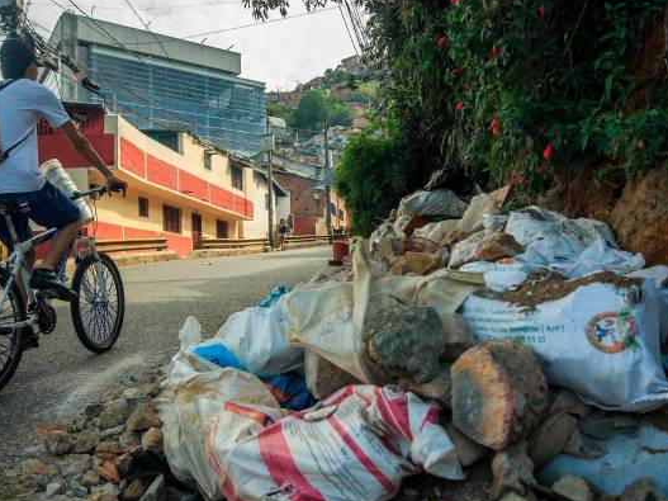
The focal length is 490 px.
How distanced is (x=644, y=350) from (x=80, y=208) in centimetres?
269

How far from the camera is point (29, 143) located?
2324 mm

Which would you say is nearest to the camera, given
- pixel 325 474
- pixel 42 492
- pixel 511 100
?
pixel 325 474

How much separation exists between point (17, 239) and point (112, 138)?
1404cm

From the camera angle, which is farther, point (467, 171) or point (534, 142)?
point (467, 171)

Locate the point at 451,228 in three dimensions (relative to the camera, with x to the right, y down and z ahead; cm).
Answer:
(74, -13, 313)

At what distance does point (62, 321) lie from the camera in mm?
3882

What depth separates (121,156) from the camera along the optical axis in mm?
15033

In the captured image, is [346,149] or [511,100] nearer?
[511,100]

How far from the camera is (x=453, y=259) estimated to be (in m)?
2.34

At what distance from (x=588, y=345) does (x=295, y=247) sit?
2325 centimetres

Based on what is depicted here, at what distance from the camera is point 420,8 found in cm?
393

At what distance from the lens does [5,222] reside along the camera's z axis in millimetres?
2310

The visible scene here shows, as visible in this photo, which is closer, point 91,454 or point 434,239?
point 91,454

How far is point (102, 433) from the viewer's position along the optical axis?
182cm

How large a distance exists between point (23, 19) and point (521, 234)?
1120 cm

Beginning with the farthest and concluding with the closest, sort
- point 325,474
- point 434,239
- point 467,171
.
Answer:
point 467,171 → point 434,239 → point 325,474

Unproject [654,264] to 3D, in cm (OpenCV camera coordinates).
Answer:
(134, 6, 212)

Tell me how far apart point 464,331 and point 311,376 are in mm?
524

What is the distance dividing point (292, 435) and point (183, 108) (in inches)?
1328

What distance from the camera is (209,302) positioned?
4.66 metres

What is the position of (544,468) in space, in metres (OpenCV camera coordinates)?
(0.53, 0.56, 1.26)

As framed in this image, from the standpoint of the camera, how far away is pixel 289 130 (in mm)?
48665
